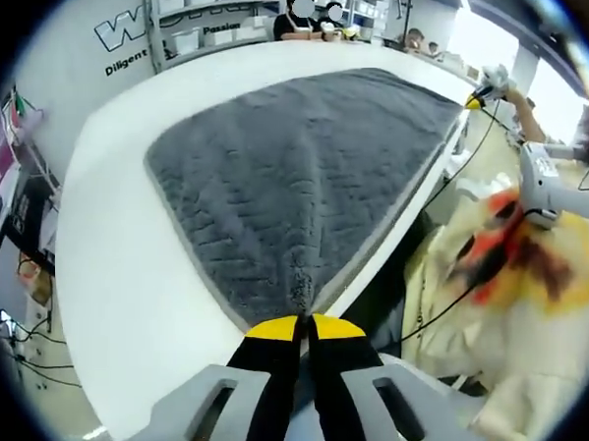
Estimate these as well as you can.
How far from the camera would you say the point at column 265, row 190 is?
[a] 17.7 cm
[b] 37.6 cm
a
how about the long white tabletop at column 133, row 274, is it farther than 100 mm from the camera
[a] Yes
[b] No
a
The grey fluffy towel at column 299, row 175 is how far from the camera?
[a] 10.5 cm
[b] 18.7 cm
b
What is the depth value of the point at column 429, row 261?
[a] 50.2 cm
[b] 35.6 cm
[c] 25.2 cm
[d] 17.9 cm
b
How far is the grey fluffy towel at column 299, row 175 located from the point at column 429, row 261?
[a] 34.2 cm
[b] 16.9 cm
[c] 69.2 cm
a
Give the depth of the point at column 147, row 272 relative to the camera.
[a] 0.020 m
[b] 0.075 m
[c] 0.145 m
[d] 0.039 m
c
